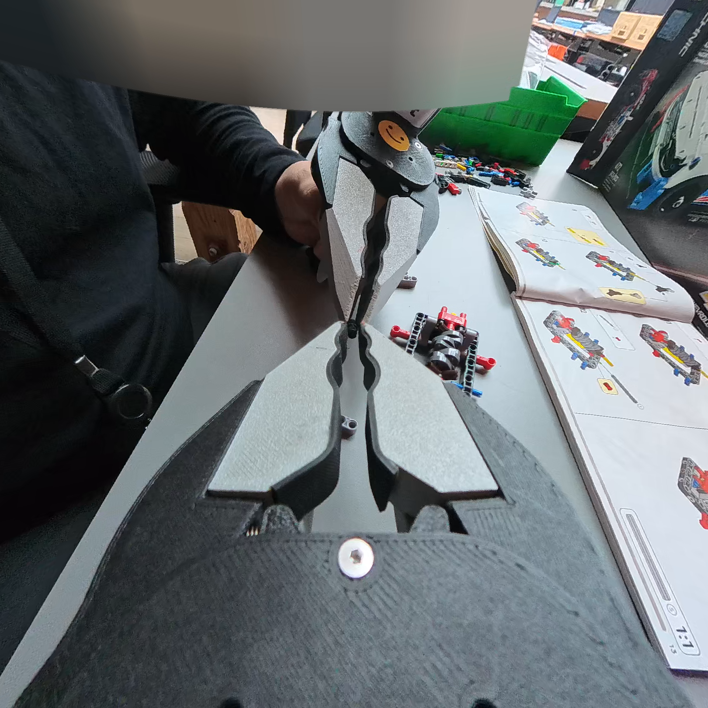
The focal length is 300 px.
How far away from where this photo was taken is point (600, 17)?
2.960 meters

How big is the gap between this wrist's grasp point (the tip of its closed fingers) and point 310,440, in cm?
8.6

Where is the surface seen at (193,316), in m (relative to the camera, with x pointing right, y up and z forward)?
(-0.200, 0.047, 0.370)

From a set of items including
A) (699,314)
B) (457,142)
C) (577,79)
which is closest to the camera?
(699,314)

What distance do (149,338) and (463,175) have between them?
20.15 inches

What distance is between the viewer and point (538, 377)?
247 mm

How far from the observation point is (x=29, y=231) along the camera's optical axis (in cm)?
18.4

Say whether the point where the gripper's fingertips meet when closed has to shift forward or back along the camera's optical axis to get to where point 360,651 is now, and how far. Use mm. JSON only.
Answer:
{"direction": "back", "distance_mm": 112}

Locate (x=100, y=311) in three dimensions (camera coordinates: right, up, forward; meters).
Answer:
(-0.197, 0.033, 0.230)

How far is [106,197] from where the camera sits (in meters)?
0.232

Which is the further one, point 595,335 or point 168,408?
point 595,335

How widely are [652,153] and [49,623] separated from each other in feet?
2.489

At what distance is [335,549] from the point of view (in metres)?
0.051

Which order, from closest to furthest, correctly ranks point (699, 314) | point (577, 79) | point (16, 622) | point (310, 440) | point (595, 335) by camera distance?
point (310, 440) < point (16, 622) < point (595, 335) < point (699, 314) < point (577, 79)

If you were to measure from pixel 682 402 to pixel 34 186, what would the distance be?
0.488 m

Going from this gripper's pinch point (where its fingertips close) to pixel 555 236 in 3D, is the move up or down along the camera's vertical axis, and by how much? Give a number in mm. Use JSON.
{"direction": "up", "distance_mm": 142}

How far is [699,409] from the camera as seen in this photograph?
23.9 centimetres

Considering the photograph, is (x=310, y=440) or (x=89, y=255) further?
(x=89, y=255)

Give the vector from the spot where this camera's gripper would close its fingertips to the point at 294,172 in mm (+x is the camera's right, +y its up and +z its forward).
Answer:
(-50, 140, 100)

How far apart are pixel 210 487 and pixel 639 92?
74.6 centimetres

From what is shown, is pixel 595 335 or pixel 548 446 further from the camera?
pixel 595 335

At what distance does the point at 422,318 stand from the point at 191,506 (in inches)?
8.84

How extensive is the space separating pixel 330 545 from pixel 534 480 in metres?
0.048

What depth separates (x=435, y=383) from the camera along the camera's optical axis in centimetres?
9.5

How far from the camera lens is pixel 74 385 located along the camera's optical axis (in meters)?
0.209

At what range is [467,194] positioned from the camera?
45.0 centimetres

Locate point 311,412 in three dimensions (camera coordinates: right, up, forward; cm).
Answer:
(-1.2, -1.7, 8.4)
